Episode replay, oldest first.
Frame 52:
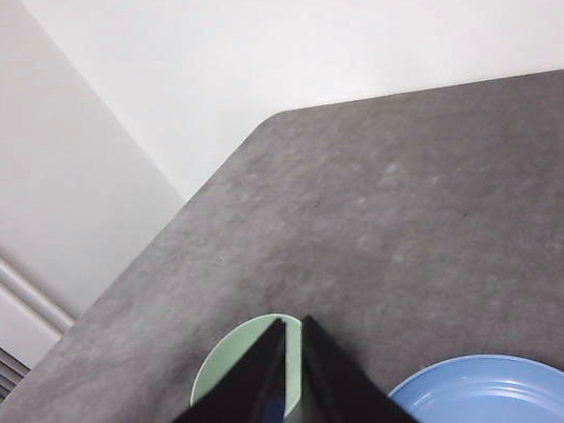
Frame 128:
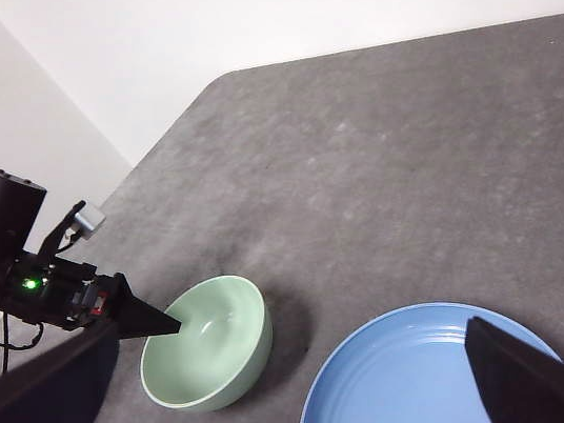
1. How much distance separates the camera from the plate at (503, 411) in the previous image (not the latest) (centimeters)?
Approx. 36.8 centimetres.
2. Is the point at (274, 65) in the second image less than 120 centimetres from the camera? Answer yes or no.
Yes.
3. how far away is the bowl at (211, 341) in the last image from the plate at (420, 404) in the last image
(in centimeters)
Approx. 23.5 centimetres.
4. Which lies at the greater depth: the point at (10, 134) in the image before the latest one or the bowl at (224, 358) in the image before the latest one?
The point at (10, 134) in the image before the latest one.
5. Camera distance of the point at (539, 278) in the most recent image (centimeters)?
Approx. 38.8 centimetres.
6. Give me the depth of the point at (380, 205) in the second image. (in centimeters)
Approx. 53.7 centimetres.
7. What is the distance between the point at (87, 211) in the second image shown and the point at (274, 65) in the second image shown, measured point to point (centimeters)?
Approx. 60.4 centimetres.
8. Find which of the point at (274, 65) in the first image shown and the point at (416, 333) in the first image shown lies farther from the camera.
The point at (274, 65) in the first image shown.
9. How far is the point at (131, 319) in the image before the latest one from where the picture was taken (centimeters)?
Approx. 74.1 centimetres.
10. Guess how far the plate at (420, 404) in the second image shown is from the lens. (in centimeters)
Approx. 36.4 centimetres.
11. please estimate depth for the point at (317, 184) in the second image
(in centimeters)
Approx. 62.0 centimetres.
